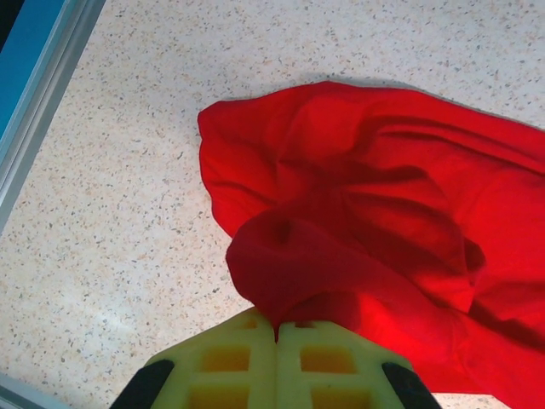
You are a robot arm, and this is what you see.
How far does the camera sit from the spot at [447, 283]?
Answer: I'd say 23.2 cm.
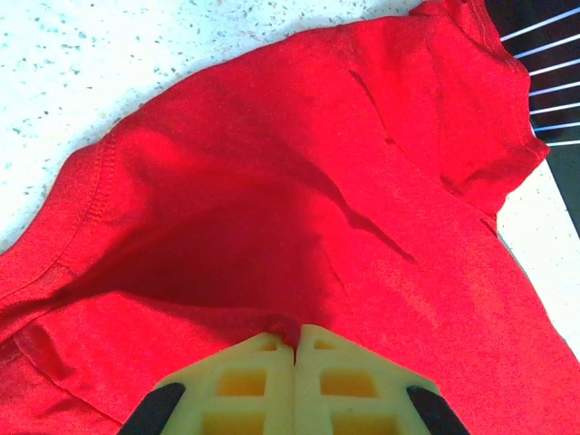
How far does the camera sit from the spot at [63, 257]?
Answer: I'd say 17.0 cm.
